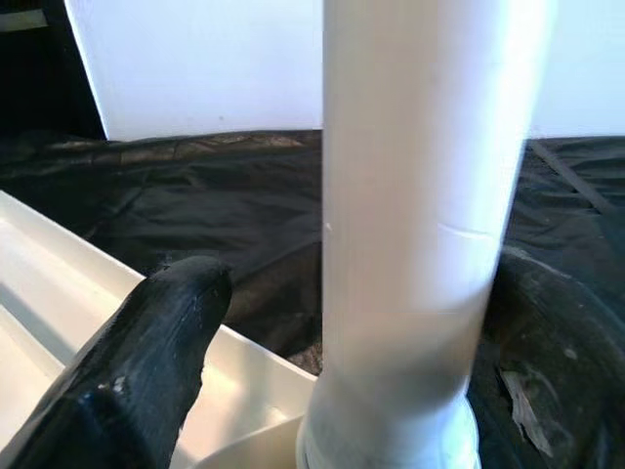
[request] Checking: how far is the spot at (241, 106) from my camera right now (centimeters)?
[reply] 45.0 cm
[request] Given the spot at (397, 375) and the spot at (13, 165), return the one closer to the camera.
[reply] the spot at (397, 375)
[request] If you measured from the camera, how much farther would the spot at (441, 404) be than the spot at (397, 67) (centimeters)?
[reply] 2.5 cm
[request] depth of the spot at (485, 204)
Give it in centimeters.
[reply] 6.4 cm
[request] Compute the depth of the spot at (162, 215) in camera coordinates. Give it in centimeters.
[reply] 32.7 cm
[request] If I drew a straight line from the spot at (441, 404) to the spot at (241, 106), how long would it be (centimeters)?
[reply] 42.5 cm
